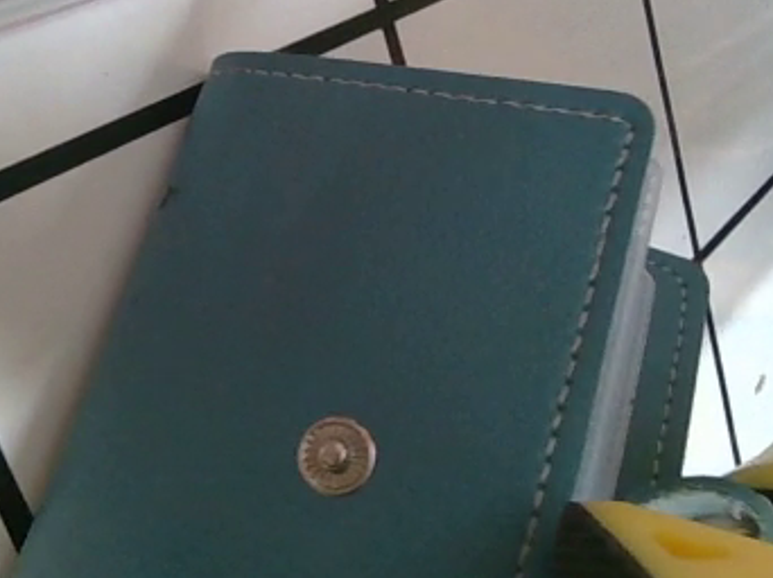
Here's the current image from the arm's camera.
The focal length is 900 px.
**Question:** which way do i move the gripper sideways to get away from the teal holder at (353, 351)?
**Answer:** left

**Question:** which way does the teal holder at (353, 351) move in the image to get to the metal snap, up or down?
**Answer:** down

